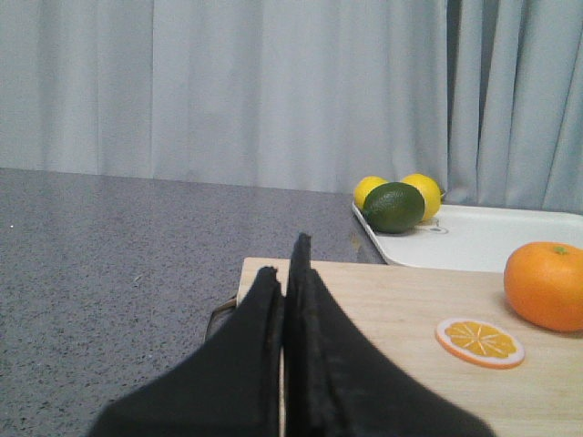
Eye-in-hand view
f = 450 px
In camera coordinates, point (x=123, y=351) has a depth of 294 millimeters.
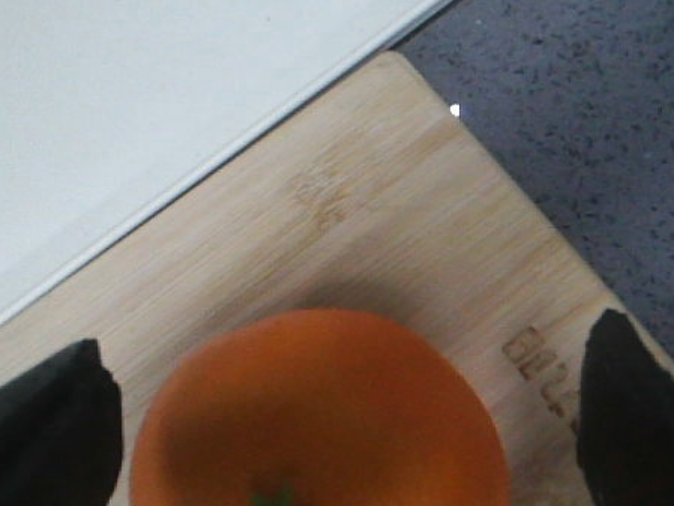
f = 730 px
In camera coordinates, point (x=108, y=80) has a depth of 238 millimeters.
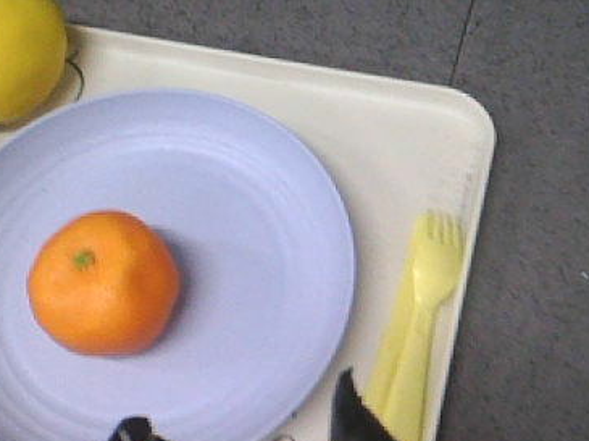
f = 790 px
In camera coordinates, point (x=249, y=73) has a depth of 486 millimeters.
